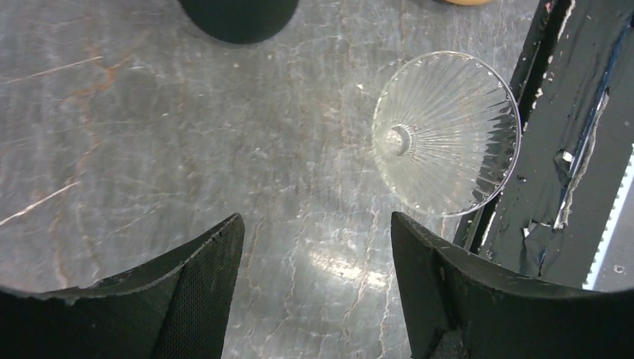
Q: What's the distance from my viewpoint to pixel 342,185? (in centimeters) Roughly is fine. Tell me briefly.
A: Measured from the camera, pixel 342,185 is 26 cm away.
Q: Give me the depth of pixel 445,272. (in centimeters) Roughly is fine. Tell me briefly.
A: Relative to the camera, pixel 445,272 sits at a depth of 9 cm.
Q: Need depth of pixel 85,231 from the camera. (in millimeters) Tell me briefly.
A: The estimated depth of pixel 85,231 from the camera is 228 mm.
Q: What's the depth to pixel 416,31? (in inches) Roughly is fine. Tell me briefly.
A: The estimated depth of pixel 416,31 from the camera is 10 in.
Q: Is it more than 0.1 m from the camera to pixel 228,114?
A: Yep.
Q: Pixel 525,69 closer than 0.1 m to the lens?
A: Nope.
